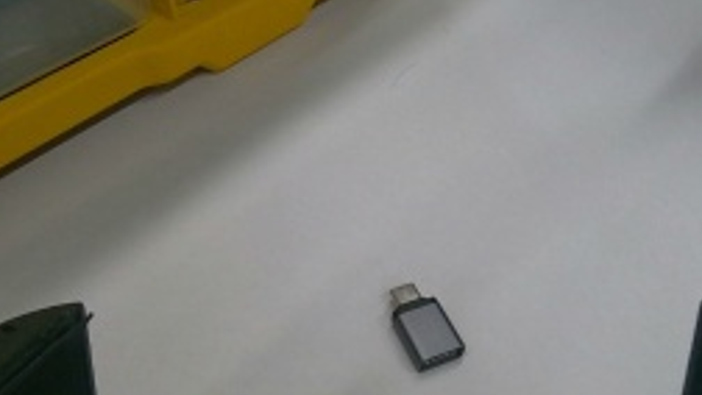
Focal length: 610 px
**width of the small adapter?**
approx. 14 millimetres

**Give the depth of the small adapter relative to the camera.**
approx. 171 millimetres

